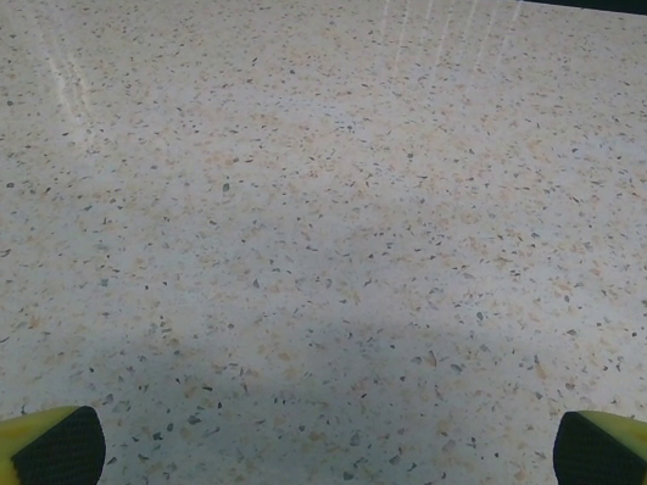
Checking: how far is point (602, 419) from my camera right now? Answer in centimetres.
Around 8.1 cm.
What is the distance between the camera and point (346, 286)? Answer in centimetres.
Close to 19.4 cm.
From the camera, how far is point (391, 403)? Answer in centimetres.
That's 16.3 cm.
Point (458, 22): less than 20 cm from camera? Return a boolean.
False
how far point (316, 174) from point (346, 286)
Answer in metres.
0.068 m or so.
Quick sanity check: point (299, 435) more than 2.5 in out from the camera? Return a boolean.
True
